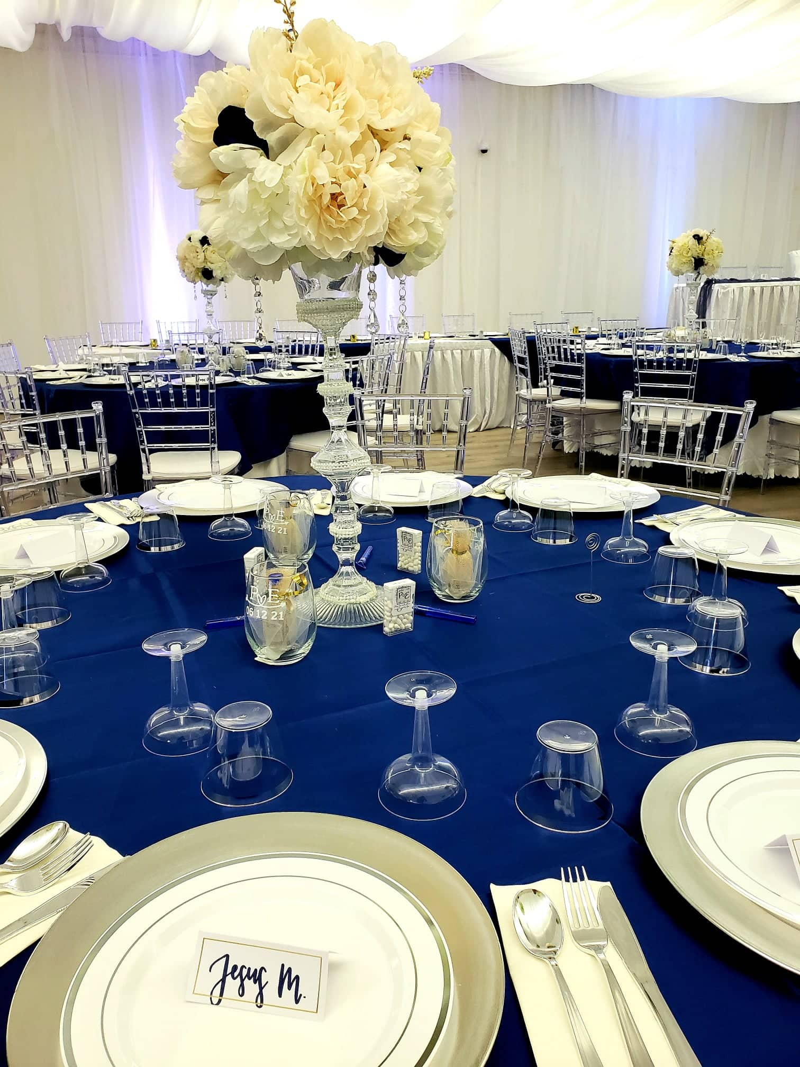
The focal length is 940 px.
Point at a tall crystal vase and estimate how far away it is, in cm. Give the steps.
Position in the image: (339, 449)
Opposite edges: (329, 263), (352, 625)
Apparent size = √((352 − 329)² + (625 − 263)²) = 363 px
True size ≈ 46.7 cm
Depth = focal length × true size ÷ apparent size = 940 × 46.7 ÷ 363 = 120.9 cm
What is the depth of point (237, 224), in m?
1.056
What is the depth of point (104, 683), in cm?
102.6
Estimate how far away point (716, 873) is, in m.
0.738
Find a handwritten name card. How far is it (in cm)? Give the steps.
Position in the image: (258, 976)
Opposite edges: (191, 967), (326, 986)
Apparent size = √((326 − 191)² + (986 − 967)²) = 136 px
True size ≈ 9.8 cm
Depth = focal length × true size ÷ apparent size = 940 × 9.8 ÷ 136 = 67.7 cm
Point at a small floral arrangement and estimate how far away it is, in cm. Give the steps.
Position in the image: (318, 156)
Opposite edges: (181, 113), (452, 198)
Apparent size = √((452 − 181)² + (198 − 113)²) = 284 px
True size ≈ 31.8 cm
Depth = focal length × true size ÷ apparent size = 940 × 31.8 ÷ 284 = 105.3 cm
